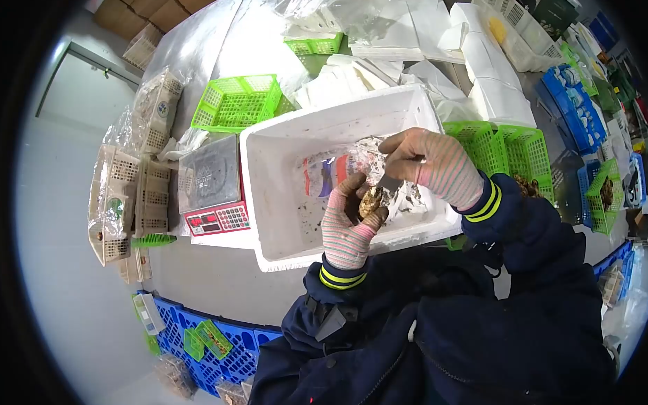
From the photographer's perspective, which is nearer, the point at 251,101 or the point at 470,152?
the point at 470,152

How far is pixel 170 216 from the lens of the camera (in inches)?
30.83

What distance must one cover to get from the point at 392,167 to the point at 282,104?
1.994 feet

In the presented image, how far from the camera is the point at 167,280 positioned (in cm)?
155.2

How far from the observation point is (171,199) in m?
0.789

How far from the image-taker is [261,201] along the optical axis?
0.452 metres

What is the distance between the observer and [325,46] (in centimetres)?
62.7

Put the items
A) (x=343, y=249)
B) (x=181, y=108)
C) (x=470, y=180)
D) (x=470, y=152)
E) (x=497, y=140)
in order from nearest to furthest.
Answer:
(x=470, y=180)
(x=343, y=249)
(x=497, y=140)
(x=470, y=152)
(x=181, y=108)

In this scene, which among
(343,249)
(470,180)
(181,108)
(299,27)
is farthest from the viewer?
(181,108)

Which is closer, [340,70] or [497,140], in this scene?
[497,140]

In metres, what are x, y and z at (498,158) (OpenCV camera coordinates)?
(0.512, -0.132, 0.465)

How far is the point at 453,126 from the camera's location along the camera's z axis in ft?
1.596

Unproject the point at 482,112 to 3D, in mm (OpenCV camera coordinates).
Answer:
(516, -305, 517)

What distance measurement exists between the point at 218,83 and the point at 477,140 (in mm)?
971

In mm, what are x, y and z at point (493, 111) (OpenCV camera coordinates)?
(533, -295, 474)

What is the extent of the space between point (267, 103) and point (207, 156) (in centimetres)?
26.7

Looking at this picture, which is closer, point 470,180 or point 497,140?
point 470,180

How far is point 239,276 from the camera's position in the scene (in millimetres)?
1451

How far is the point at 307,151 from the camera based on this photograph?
0.620m

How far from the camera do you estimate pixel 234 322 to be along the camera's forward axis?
4.890 ft

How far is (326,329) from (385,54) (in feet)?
2.716

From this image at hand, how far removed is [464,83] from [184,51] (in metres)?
1.601

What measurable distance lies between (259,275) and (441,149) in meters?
1.508
